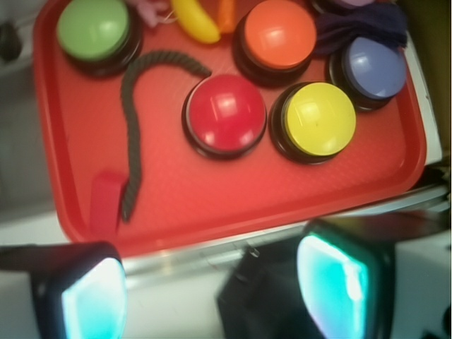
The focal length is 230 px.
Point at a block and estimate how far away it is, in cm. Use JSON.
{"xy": [106, 202], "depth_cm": 23.1}
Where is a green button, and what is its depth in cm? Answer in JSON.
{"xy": [92, 27], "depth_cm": 21.1}
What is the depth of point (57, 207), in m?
0.23
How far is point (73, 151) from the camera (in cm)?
24.1
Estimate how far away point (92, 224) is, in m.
0.24
